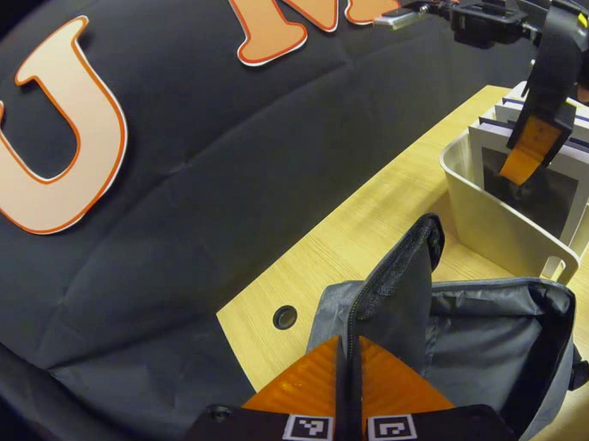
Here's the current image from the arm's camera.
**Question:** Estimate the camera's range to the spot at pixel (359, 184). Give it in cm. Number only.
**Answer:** 65.2

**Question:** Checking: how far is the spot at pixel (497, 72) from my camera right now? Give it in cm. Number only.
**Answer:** 65.7

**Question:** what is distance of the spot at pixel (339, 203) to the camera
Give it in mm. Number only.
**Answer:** 649

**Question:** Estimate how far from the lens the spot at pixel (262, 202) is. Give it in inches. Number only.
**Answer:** 20.1

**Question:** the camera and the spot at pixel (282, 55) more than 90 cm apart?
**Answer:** No.

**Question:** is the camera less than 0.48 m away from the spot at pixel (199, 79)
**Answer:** Yes.

